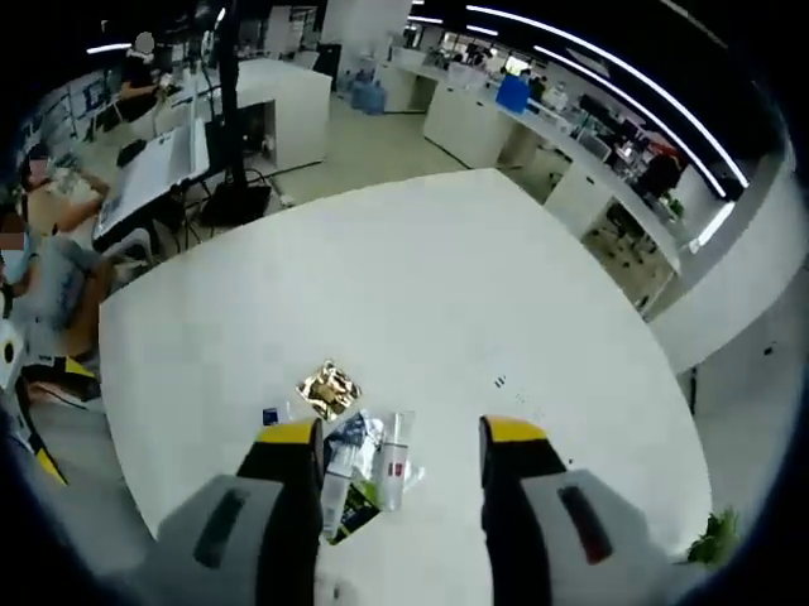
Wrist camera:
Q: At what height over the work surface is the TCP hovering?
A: 8.1 inches
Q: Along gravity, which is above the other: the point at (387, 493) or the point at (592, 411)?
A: the point at (387, 493)
